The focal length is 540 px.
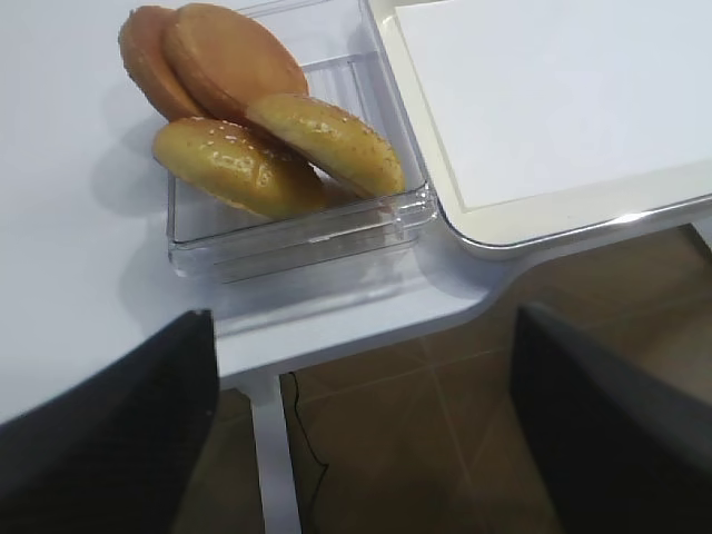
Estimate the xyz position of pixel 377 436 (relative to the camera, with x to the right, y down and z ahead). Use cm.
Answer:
(4.1, 39.3, 110.0)

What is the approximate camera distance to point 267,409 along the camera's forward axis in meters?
1.140

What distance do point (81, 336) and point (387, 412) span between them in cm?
89.6

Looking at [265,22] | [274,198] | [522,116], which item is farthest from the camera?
[265,22]

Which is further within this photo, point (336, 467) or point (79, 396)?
point (336, 467)

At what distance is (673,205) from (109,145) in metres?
0.370

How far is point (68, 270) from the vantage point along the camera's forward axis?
0.339m

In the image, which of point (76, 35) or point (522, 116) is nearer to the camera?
point (522, 116)

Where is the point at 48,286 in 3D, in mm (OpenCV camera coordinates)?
(-188, 27, 334)

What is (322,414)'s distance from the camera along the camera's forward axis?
3.733 feet

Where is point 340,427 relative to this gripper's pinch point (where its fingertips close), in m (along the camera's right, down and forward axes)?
(-0.034, 0.353, 0.997)

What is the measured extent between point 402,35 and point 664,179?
0.217 metres

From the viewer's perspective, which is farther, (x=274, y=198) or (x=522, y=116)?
(x=522, y=116)

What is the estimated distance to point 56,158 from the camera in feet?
1.307

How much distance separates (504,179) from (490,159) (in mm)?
19

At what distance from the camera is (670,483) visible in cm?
6.4

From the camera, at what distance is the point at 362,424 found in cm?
111.8

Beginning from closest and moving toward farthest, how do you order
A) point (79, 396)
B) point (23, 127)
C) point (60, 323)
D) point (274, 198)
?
1. point (79, 396)
2. point (274, 198)
3. point (60, 323)
4. point (23, 127)

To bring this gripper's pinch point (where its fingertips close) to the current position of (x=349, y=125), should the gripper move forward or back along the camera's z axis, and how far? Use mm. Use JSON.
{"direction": "forward", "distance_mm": 140}

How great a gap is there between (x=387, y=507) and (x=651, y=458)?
1067mm

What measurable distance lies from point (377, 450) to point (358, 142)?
948mm

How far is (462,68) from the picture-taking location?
1.299ft

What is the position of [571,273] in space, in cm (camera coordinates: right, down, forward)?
(49.5, 7.3, 126.4)

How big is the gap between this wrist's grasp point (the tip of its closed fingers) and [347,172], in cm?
14.9

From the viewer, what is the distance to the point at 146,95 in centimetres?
31.5

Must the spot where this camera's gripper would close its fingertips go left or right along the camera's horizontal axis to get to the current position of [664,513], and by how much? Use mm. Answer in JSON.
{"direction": "right", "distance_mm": 35}

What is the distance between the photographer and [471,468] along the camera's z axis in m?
1.046
